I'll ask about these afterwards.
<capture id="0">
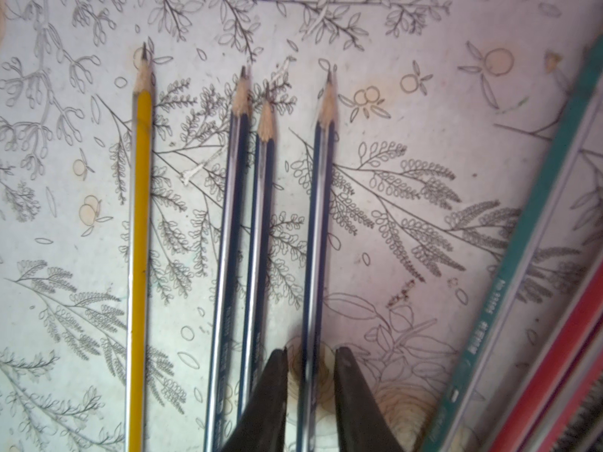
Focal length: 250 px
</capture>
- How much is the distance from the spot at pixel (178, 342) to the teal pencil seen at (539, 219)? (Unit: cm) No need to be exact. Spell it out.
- fourteen centimetres
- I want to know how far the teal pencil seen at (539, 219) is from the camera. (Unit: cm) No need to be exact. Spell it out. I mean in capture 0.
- eight centimetres
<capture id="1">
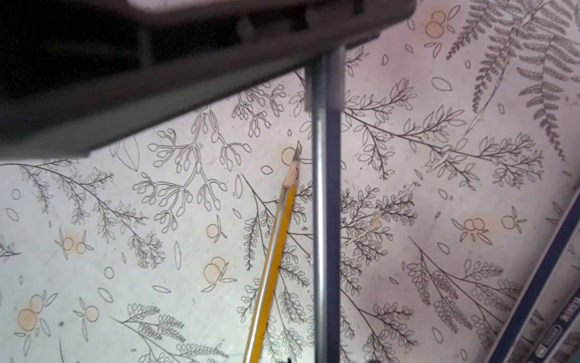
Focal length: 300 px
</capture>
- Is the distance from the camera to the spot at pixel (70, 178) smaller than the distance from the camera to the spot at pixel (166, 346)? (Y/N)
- N
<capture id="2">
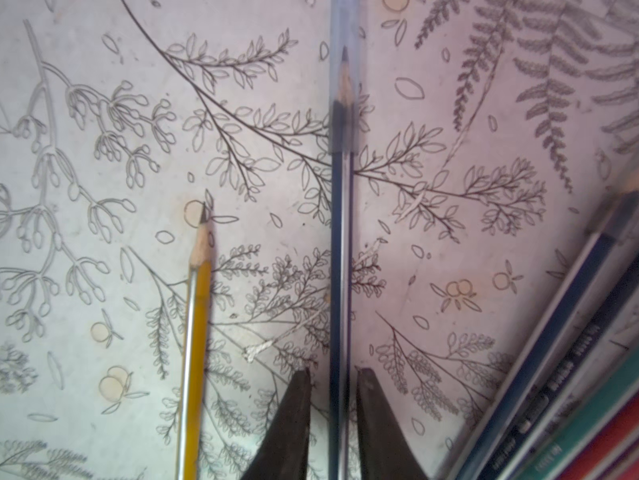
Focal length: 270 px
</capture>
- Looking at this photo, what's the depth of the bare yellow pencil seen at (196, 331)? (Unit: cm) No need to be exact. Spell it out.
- ten centimetres
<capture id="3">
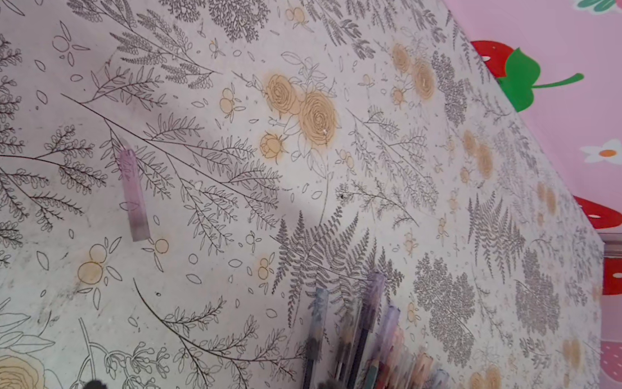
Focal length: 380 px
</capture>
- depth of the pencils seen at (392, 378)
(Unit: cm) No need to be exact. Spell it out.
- thirty-five centimetres
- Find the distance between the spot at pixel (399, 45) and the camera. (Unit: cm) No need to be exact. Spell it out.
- forty-one centimetres
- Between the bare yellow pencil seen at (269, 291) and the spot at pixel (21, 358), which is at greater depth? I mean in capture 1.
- the spot at pixel (21, 358)
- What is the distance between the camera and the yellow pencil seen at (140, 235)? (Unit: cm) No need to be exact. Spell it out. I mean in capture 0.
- eleven centimetres
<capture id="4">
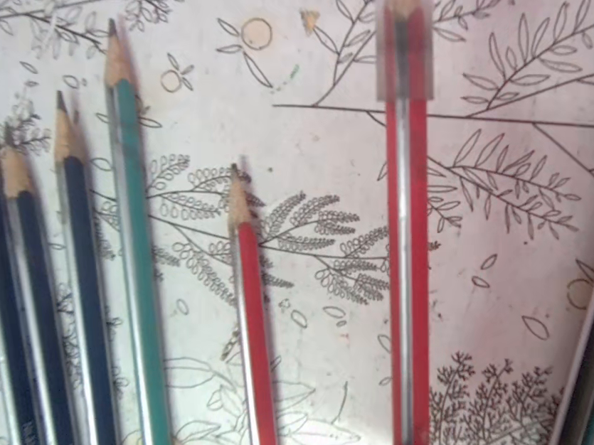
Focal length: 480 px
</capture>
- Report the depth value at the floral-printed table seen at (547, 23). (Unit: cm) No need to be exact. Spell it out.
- eleven centimetres
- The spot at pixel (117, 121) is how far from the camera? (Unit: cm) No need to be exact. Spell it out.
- fourteen centimetres
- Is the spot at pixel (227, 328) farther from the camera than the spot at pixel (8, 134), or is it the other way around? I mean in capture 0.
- the spot at pixel (8, 134)
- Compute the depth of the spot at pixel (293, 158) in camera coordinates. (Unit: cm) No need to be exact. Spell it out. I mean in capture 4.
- thirteen centimetres
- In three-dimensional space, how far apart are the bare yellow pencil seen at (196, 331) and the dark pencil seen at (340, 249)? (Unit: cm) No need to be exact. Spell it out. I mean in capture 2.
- six centimetres
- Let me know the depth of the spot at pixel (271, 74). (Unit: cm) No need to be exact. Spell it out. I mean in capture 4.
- fourteen centimetres
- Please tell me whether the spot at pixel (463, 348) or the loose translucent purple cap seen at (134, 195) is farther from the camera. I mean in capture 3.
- the spot at pixel (463, 348)
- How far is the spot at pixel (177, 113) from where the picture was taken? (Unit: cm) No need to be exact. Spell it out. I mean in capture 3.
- twenty-two centimetres
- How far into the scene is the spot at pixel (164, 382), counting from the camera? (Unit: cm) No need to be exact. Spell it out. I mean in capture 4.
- fifteen centimetres
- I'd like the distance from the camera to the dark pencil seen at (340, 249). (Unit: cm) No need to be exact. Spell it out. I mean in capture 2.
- nine centimetres
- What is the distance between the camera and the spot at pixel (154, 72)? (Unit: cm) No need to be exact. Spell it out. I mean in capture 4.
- fifteen centimetres
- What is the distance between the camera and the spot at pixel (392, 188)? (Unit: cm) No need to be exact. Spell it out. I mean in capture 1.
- fourteen centimetres
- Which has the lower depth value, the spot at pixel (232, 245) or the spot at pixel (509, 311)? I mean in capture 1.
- the spot at pixel (509, 311)
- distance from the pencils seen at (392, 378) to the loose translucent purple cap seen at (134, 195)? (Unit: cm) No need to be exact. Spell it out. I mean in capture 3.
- twenty-six centimetres
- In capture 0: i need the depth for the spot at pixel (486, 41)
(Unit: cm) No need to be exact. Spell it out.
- eight centimetres
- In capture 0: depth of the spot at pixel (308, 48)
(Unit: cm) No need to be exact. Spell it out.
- nine centimetres
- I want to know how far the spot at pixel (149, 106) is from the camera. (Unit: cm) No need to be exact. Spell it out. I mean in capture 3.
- twenty-one centimetres
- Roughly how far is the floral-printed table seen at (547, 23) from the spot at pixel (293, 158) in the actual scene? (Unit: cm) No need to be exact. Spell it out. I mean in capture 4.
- seven centimetres
